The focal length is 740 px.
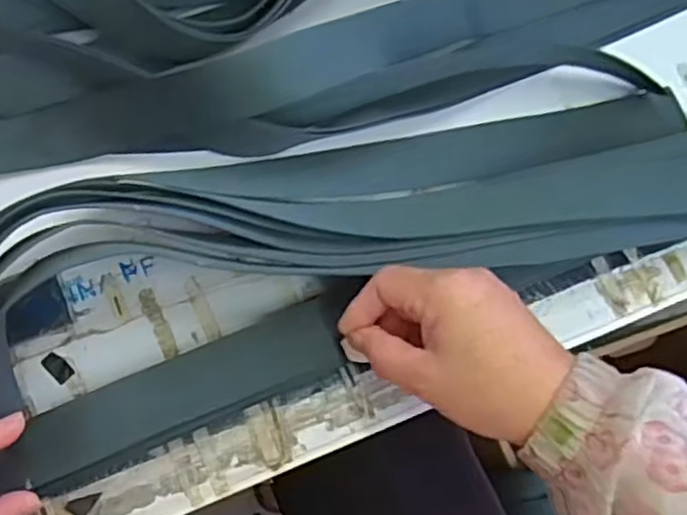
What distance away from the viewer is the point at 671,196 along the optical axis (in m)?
0.512

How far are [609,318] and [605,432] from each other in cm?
18.1

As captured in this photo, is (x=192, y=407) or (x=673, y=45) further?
(x=673, y=45)

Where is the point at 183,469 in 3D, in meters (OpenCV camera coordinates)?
(-0.095, 0.125, 0.423)

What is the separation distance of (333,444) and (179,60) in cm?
26.7

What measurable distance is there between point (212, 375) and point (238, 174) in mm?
131

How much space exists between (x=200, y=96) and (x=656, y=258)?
31.3 centimetres

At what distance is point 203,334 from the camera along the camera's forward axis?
448 millimetres

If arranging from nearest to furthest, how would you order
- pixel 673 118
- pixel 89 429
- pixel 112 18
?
pixel 89 429, pixel 112 18, pixel 673 118

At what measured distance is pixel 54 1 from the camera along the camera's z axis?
17.63 inches

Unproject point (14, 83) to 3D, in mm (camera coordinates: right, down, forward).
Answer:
(-218, -116, 458)

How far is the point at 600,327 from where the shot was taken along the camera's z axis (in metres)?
0.506

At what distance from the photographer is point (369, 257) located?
45.8cm

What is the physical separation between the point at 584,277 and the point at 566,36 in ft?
0.553

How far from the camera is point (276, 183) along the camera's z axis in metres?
0.482

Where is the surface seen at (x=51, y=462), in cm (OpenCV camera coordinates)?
(-16.3, 11.5, 38.7)

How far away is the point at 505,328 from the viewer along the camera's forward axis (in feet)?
1.204

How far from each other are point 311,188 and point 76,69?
6.85 inches

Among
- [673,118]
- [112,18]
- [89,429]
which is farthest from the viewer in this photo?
[673,118]

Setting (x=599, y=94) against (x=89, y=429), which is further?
(x=599, y=94)

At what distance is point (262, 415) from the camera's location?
0.441 metres

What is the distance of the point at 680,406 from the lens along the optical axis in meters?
0.376

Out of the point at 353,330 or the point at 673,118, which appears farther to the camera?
the point at 673,118
